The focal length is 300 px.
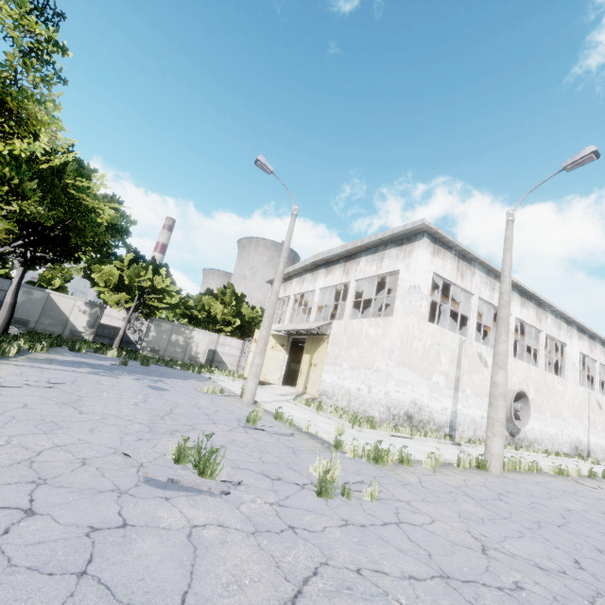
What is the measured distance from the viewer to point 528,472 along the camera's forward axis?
10.9 meters

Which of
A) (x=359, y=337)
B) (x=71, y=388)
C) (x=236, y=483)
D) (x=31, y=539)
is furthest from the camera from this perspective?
(x=359, y=337)

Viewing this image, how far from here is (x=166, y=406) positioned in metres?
8.09

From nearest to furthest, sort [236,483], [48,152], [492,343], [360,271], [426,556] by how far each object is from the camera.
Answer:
1. [426,556]
2. [236,483]
3. [48,152]
4. [360,271]
5. [492,343]

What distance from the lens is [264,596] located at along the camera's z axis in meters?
2.18

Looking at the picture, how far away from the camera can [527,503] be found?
650 centimetres

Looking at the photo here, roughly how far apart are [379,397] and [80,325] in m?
22.9

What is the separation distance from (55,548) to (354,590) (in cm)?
231

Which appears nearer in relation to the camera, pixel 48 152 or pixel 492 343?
pixel 48 152

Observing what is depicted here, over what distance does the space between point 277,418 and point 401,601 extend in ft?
24.6

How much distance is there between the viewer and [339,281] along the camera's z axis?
67.8 feet

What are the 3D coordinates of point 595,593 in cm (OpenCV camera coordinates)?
(321, 319, 332)

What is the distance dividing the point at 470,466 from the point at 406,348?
5.77m

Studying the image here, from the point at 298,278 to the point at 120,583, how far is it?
81.0 feet

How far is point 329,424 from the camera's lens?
11398 millimetres

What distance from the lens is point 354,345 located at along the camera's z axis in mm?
17297

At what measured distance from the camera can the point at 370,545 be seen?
3.23 meters

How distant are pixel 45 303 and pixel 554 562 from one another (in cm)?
2930

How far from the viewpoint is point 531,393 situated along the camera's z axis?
1938cm

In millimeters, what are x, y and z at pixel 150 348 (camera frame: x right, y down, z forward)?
(-12931, 3907, 25781)

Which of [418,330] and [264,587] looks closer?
[264,587]

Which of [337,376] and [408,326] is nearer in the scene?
[408,326]

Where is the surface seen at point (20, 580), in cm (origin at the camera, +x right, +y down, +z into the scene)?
(-174, 172, 187)
